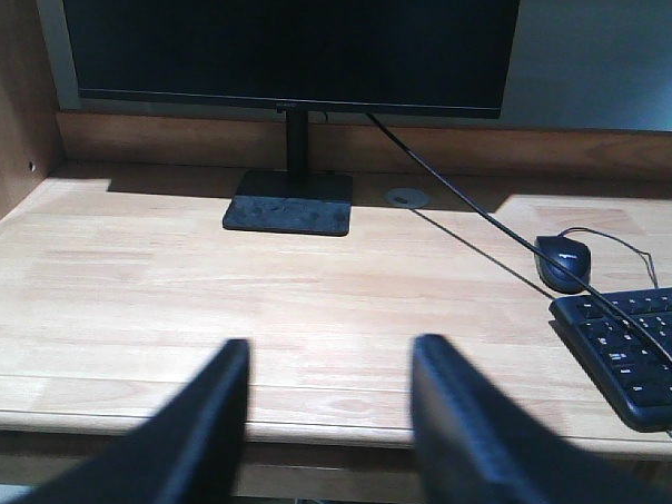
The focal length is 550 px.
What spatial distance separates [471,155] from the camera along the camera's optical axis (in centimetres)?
88.6

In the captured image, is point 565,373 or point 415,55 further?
point 415,55

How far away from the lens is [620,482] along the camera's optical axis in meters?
0.068

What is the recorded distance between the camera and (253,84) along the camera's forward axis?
27.16 inches

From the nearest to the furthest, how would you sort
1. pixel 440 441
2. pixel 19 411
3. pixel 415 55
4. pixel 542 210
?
pixel 440 441 → pixel 19 411 → pixel 415 55 → pixel 542 210

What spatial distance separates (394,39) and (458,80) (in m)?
0.093

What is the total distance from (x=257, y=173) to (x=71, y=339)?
1.344 ft

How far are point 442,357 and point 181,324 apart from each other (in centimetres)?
51.2

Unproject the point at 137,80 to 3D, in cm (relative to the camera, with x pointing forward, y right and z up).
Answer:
(69.3, -24.9, 21.6)

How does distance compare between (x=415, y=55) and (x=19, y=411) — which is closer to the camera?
(x=19, y=411)

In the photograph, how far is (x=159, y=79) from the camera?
0.691 metres

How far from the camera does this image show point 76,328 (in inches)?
22.42

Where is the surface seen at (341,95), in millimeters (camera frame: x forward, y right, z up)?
(691, 6, 198)

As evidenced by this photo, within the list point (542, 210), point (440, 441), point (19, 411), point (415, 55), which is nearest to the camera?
point (440, 441)

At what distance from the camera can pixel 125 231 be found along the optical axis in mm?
729

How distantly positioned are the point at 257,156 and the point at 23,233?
0.351 m

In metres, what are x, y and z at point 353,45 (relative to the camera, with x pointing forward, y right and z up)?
(0.660, 0.021, 0.249)

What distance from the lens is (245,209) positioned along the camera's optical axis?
777 millimetres

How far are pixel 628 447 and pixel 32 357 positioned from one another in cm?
54.1

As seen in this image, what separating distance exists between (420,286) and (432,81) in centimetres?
25.1

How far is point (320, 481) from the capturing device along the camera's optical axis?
51.9 cm

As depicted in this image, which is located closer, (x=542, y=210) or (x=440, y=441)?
(x=440, y=441)

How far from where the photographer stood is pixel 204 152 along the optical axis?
0.894m
